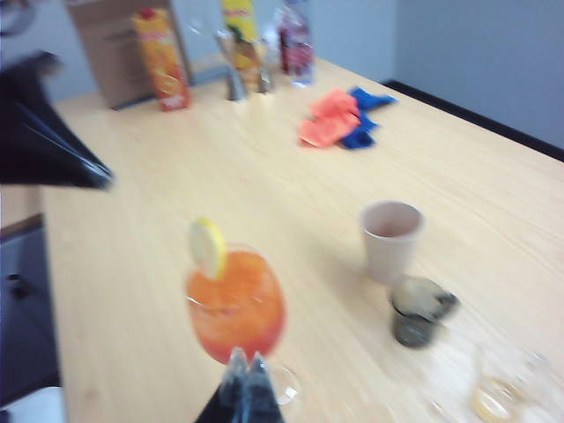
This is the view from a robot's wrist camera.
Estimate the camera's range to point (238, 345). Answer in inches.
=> Maybe 12 inches.
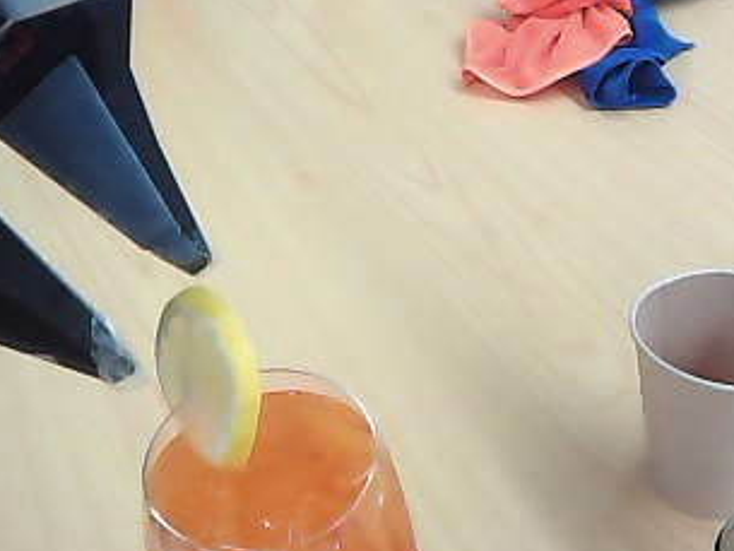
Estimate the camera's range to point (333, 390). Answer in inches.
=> Maybe 13 inches.
